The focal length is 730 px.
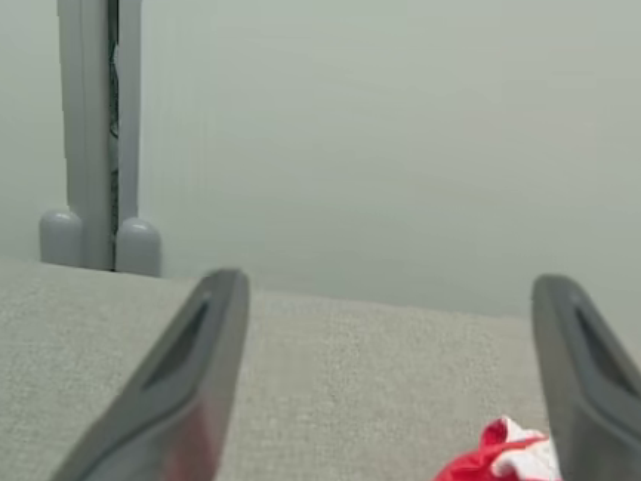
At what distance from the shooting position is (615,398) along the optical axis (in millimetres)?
79

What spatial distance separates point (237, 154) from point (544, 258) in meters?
0.298

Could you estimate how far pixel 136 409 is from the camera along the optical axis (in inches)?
3.24

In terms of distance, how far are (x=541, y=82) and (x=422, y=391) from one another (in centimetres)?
34.7

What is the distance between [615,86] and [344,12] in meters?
0.232

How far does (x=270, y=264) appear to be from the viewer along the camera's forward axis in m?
0.703

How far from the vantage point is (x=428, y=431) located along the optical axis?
1.054ft

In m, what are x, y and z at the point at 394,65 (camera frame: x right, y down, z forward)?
(0.062, -0.146, 0.601)

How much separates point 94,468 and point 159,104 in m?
0.592

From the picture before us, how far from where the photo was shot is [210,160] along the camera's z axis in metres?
0.660

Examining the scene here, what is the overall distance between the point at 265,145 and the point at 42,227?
0.219m

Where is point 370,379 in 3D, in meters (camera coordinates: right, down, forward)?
(0.025, 0.067, 0.351)

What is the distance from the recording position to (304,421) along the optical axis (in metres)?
0.318

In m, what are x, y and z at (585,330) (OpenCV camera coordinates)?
(0.034, 0.012, 0.090)

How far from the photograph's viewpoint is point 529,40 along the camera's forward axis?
0.577 meters

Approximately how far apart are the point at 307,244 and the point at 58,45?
0.268m

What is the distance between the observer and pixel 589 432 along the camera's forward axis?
0.079 meters

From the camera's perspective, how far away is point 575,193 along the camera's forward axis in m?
0.632
